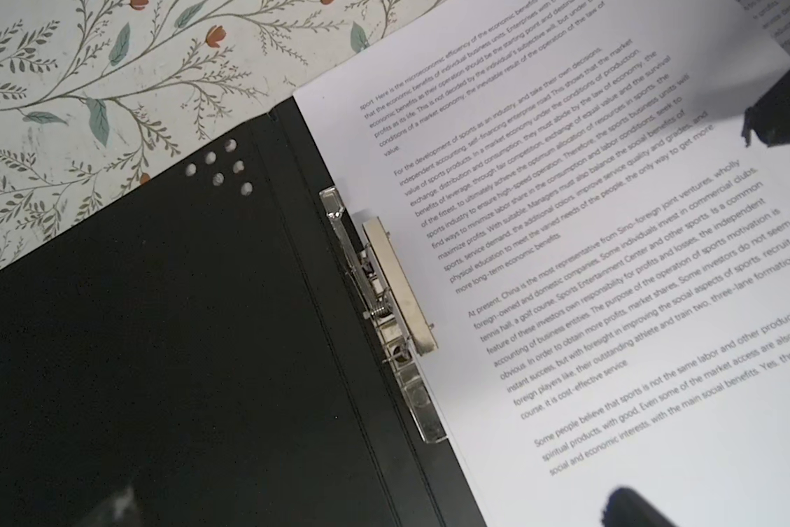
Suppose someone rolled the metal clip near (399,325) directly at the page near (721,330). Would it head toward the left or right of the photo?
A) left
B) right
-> B
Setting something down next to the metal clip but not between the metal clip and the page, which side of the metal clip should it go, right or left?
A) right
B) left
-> B
